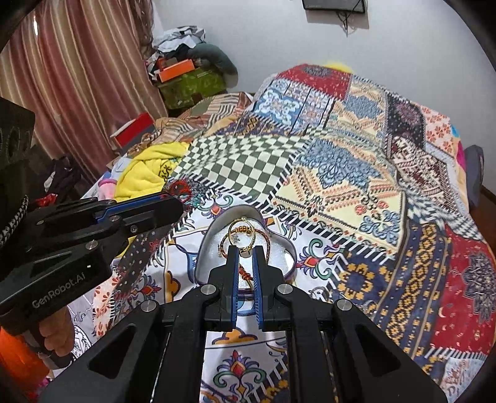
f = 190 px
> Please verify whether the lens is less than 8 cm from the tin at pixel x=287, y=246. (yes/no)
No
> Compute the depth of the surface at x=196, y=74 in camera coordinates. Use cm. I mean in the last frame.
125.1 cm
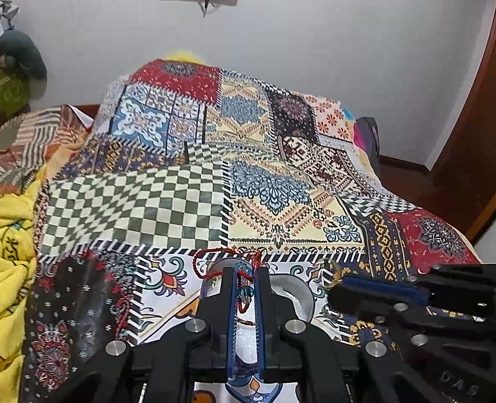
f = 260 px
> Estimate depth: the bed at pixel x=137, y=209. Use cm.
26.0 cm
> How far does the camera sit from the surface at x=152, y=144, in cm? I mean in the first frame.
78.7 cm
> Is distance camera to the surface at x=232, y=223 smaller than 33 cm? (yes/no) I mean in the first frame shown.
Yes
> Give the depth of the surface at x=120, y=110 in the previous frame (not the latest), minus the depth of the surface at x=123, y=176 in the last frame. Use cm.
102.2 cm
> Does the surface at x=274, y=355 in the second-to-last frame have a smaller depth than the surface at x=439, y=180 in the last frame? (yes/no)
Yes
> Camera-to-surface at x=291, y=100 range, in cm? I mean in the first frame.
50.0 cm
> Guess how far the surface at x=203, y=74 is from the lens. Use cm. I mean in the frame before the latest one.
130.1 cm
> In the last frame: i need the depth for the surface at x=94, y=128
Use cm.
48.4 cm
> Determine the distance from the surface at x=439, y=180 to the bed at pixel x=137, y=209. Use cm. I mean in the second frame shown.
230.4 cm
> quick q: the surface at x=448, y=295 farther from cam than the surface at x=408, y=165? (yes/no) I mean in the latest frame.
No
